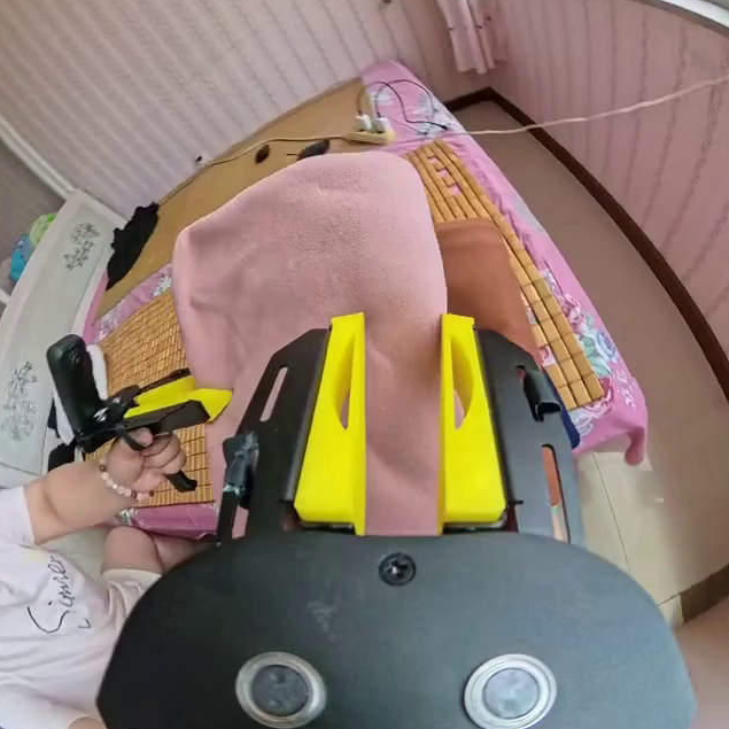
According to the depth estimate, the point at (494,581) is 2 inches from the camera.
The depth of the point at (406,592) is 2 inches.
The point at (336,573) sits 2 inches from the camera.
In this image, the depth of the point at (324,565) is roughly 2 inches.
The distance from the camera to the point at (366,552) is 2 inches.
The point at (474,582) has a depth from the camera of 2 inches.
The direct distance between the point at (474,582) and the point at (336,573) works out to 1 inch.
